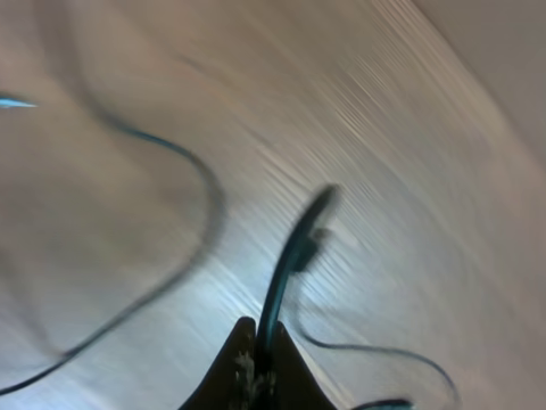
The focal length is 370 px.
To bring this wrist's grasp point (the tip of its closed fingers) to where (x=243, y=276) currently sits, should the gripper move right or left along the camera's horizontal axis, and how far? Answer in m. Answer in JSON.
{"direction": "left", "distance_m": 0.026}

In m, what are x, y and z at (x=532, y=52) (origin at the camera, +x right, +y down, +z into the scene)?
(0.337, -0.197, 0.483)

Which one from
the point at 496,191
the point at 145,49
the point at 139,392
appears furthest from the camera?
the point at 496,191

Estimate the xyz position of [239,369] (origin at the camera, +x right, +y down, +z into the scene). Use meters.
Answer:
(-0.006, 0.030, 0.068)

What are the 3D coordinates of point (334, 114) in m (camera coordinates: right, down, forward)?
(0.069, -0.100, 0.412)

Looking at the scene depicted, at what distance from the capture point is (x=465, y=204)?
44.3 cm

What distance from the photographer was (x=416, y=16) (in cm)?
44.6

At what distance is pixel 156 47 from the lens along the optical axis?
0.371 m

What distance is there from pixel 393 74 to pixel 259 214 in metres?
0.228

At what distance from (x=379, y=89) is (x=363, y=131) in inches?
2.16

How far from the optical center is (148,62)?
1.208 feet

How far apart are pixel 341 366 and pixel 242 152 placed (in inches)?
9.82

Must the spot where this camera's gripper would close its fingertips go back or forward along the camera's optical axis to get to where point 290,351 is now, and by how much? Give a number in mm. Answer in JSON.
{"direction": "back", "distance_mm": 22}

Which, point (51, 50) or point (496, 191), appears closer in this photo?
point (51, 50)

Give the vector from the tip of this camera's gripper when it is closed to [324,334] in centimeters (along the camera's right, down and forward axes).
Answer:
(5.8, 10.3, 29.7)

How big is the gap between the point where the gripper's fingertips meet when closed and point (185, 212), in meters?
0.285

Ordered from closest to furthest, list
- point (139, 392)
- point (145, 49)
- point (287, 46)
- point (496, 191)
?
1. point (139, 392)
2. point (145, 49)
3. point (287, 46)
4. point (496, 191)

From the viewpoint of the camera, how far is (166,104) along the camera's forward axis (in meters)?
0.369

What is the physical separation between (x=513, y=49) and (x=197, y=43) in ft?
1.309

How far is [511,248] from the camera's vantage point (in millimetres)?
454

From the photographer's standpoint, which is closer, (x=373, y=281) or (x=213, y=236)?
(x=213, y=236)

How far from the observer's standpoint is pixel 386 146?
0.424 meters

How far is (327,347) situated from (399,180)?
0.663 feet

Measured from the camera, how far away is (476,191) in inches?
17.63

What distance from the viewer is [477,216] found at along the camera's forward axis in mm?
446

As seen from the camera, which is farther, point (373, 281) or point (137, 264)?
point (373, 281)

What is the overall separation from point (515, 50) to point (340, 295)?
15.23 inches
